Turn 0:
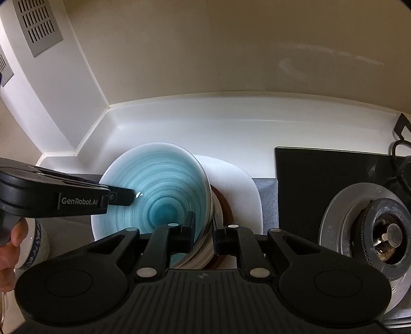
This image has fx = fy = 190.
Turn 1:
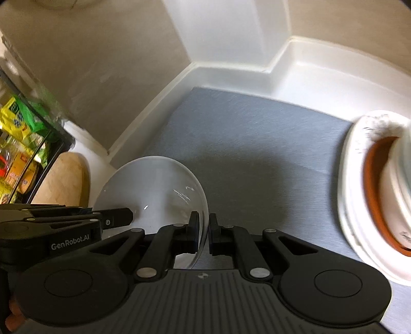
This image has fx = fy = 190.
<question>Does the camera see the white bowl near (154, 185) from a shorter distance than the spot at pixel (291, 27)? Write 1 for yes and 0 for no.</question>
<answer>1</answer>
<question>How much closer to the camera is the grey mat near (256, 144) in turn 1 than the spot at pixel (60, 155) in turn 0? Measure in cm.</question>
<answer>9.3 centimetres</answer>
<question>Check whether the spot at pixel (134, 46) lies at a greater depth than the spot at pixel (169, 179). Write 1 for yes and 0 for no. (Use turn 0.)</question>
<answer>1</answer>
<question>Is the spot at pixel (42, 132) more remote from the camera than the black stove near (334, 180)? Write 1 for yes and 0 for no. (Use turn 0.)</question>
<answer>1</answer>
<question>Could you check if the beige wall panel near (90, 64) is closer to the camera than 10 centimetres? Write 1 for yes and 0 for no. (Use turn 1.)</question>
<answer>0</answer>
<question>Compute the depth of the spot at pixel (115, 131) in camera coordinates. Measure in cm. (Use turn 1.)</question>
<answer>about 25.4 centimetres</answer>
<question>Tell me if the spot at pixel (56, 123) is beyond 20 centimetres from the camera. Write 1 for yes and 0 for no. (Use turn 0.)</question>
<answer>1</answer>
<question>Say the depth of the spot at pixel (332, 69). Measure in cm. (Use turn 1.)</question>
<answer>about 28.8 centimetres</answer>
